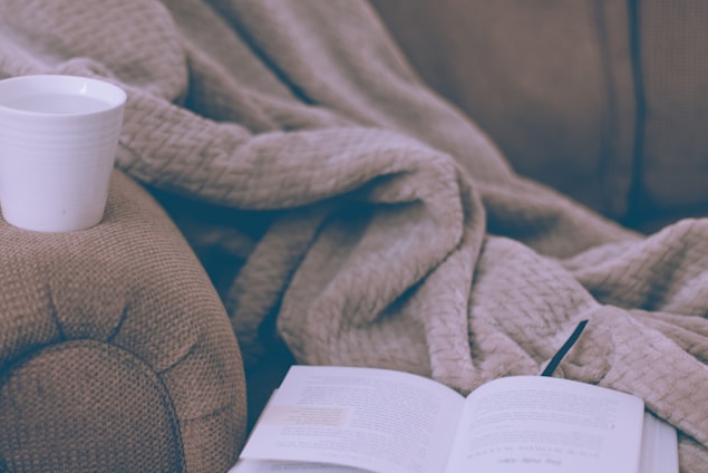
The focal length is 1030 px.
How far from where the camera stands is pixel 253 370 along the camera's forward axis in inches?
39.8

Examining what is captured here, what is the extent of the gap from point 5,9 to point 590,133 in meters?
0.79

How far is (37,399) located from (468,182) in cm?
51

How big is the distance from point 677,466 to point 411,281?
0.31 metres

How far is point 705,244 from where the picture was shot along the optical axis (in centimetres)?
107

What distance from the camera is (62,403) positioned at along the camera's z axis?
736mm

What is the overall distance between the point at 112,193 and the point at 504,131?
0.70 metres

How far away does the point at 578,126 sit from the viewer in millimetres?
1428

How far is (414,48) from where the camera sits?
1385mm

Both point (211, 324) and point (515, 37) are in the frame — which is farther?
point (515, 37)

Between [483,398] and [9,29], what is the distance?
625 millimetres

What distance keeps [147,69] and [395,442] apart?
0.48 m

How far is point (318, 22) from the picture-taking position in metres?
1.29

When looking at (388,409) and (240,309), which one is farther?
(240,309)

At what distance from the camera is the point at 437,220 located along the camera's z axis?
40.6 inches

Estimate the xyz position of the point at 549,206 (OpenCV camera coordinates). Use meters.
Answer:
(0.23, -0.03, 1.22)

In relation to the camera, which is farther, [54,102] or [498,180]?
[498,180]

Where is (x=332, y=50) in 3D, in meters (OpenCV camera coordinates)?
(-0.03, -0.23, 1.29)

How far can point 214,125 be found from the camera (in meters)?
1.00

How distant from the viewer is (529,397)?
83 cm

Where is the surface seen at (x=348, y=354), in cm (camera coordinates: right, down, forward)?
(-1, 11, 97)

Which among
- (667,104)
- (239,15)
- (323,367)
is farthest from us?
(667,104)

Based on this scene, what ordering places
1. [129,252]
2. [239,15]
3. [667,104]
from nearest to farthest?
[129,252], [239,15], [667,104]
